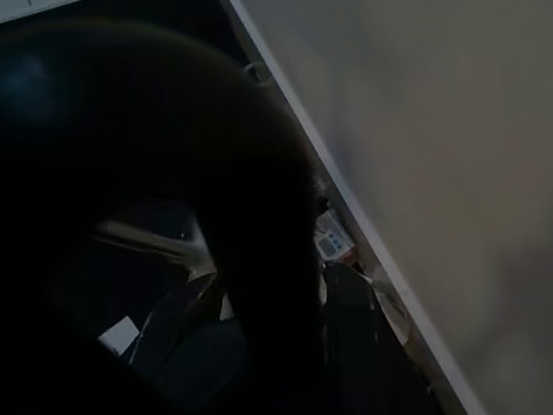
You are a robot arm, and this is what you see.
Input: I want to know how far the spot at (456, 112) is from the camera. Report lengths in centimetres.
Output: Roughly 35.9 cm from the viewpoint.
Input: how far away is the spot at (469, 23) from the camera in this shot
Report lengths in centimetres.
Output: It's 30.4 cm away.
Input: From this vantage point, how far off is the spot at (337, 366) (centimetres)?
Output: Estimated at 7.1 cm.
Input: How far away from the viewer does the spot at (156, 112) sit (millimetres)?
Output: It's 52 mm away.
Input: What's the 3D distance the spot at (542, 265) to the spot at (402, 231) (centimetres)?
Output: Somewhere around 23.8 cm.
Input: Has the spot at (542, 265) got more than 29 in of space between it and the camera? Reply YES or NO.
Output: NO.
